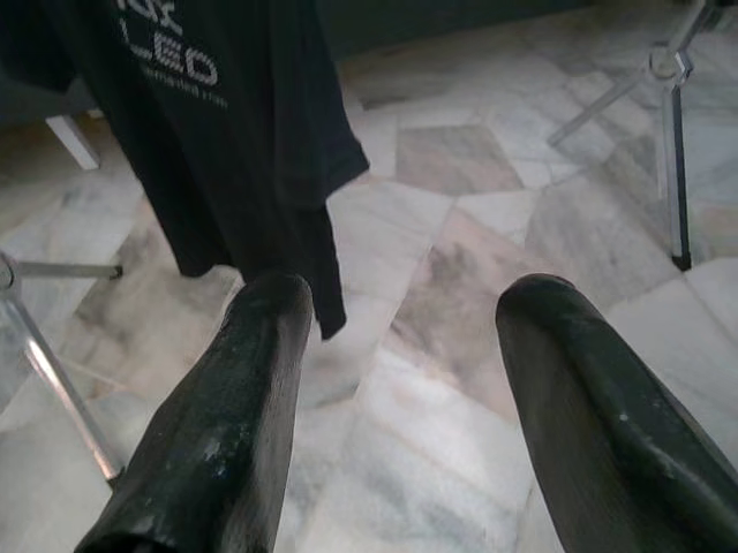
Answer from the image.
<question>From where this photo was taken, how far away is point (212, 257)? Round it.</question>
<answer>68 cm</answer>
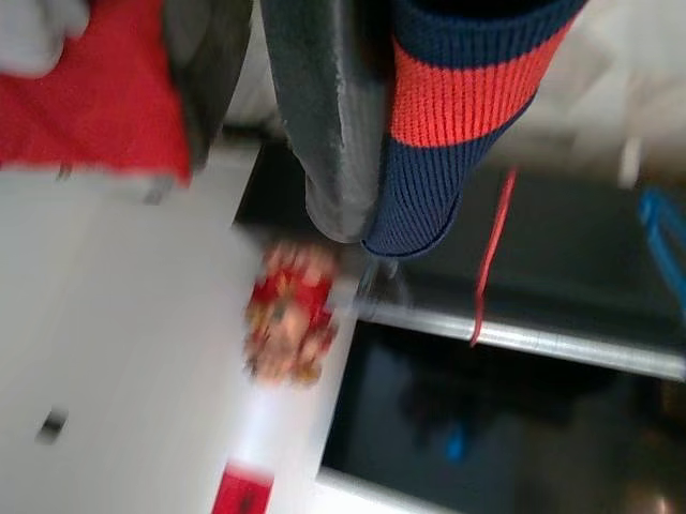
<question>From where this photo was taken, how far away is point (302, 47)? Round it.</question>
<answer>7 cm</answer>
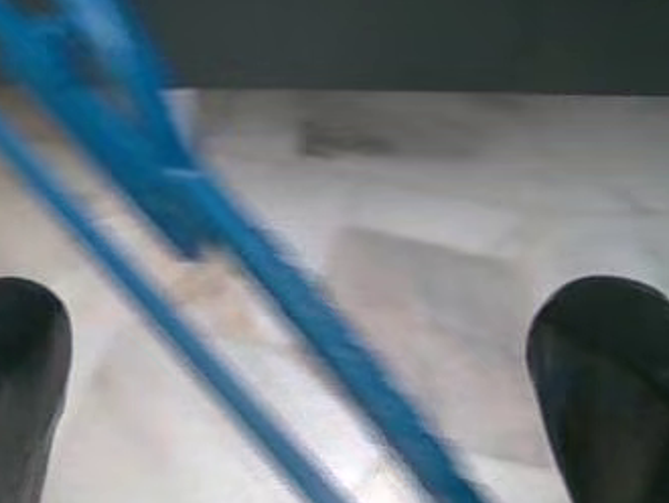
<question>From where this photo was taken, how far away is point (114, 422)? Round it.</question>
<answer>83 cm</answer>
